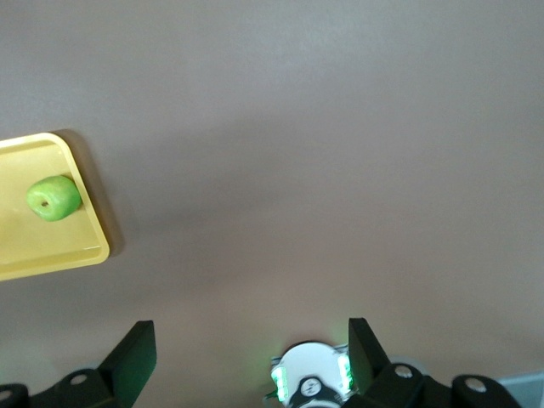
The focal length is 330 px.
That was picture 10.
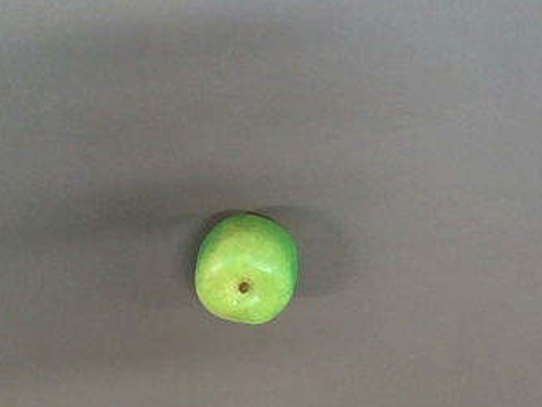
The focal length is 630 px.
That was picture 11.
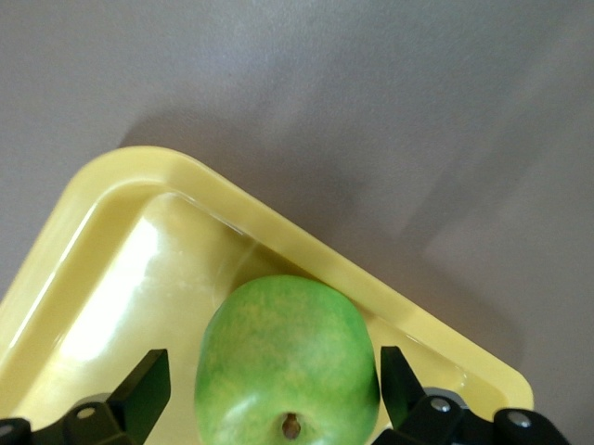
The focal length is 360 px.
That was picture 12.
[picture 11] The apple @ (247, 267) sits 45.5 cm from the camera.
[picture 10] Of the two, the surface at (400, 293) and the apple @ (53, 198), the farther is the surface at (400, 293).
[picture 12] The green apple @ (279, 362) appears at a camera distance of 12.6 cm.
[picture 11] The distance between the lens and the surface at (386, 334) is 54.3 cm.
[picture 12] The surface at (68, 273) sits 14.5 cm from the camera.
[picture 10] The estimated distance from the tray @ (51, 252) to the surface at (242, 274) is 39.7 cm.
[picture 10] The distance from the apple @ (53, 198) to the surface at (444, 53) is 71.2 cm.
